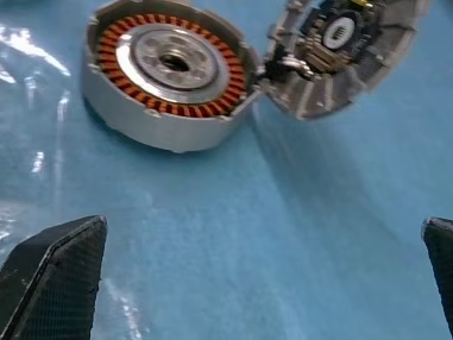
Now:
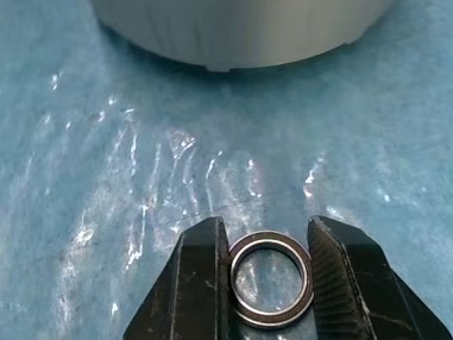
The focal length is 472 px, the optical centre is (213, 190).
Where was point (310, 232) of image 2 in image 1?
on the gripper
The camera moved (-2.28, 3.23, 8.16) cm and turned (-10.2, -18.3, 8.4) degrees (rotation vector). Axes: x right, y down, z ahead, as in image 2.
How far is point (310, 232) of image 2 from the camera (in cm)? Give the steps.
Same point in image 1: it moves with the camera, so can't triangulate
Depth ≈ 9.9 cm
